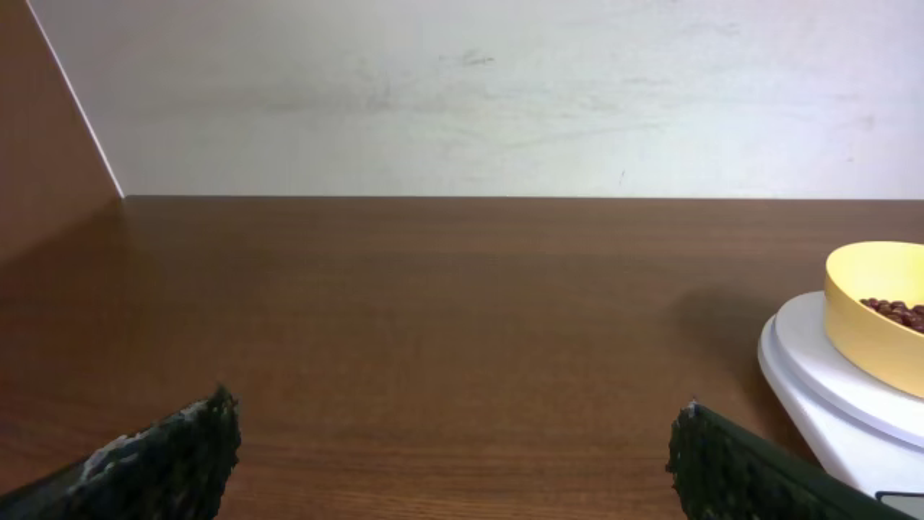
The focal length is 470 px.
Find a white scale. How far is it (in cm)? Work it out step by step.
Pixel: (858, 418)
Edges: (812, 450), (883, 383)
Apparent span = sqrt((883 - 812)^2 + (450 - 383)^2) = 98 px
Physical span ≈ 5.6 cm
Distance from the camera = focal length * physical span / apparent span = 470 * 5.6 / 98 = 26.9 cm
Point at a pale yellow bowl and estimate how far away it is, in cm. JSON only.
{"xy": [874, 267], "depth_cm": 31.6}
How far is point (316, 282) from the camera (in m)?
0.461
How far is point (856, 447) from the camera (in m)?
0.253
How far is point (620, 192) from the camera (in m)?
0.609
